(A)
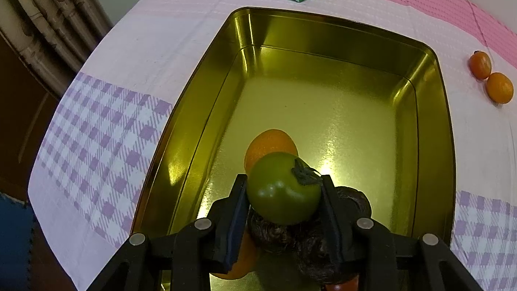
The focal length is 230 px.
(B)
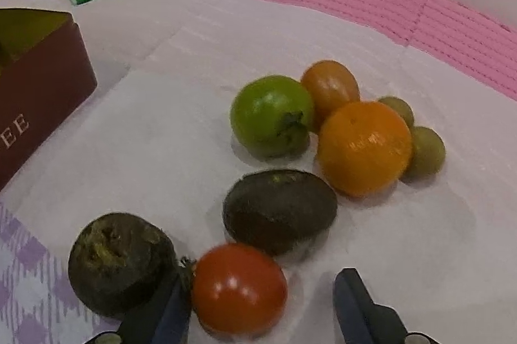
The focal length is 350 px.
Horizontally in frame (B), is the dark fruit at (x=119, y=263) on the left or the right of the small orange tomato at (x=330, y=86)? Left
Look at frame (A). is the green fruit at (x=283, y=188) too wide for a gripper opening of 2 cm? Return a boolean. True
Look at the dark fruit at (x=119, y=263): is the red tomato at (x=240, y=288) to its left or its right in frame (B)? Right
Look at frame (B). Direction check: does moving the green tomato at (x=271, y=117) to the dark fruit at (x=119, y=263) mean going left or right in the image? Left
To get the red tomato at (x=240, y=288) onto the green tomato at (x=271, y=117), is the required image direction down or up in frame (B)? Up
